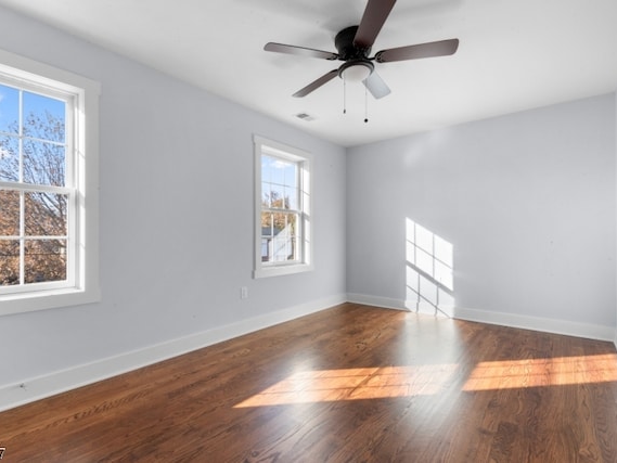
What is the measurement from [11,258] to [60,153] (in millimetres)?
849

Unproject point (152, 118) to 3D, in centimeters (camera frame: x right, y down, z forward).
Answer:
(-142, -102, 297)

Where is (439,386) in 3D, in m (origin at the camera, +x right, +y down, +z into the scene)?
(0.97, 1.15, 2.54)

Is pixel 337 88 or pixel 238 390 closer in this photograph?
pixel 238 390

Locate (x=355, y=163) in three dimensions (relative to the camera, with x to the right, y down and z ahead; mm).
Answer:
(772, -1148, 5658)

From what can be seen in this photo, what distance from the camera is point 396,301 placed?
518 centimetres

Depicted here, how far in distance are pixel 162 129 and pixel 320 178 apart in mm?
2653

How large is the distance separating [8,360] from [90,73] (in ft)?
7.07

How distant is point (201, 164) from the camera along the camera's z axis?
134 inches

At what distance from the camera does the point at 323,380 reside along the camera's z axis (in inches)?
103

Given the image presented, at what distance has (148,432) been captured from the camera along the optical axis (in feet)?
6.22

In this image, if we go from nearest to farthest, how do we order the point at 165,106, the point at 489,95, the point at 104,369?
the point at 104,369 < the point at 165,106 < the point at 489,95

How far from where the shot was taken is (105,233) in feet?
8.64

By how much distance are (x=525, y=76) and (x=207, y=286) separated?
3.73 metres

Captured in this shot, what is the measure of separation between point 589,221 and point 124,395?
190 inches

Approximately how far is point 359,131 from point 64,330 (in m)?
4.18

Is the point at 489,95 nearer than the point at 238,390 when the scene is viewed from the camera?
No

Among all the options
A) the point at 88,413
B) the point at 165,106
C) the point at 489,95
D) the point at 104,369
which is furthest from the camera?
the point at 489,95

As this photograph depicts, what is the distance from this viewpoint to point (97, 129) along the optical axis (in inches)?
101

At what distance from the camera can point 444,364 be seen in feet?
9.74

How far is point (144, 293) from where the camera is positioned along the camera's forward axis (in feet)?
9.48

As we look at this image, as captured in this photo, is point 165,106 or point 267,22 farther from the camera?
point 165,106

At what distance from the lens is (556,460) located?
5.72ft
